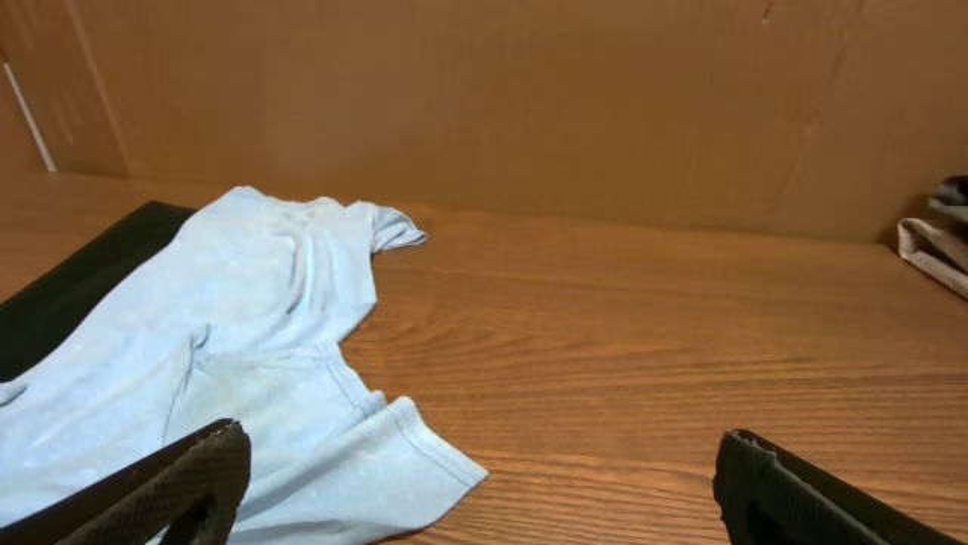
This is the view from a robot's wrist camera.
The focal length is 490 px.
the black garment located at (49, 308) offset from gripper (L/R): 32.6 centimetres to the left
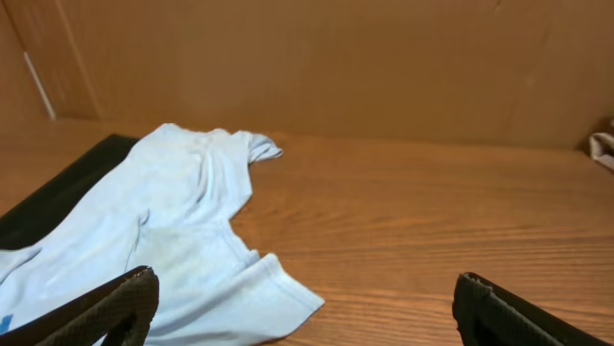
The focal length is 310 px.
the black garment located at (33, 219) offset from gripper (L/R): 30.8 centimetres to the left
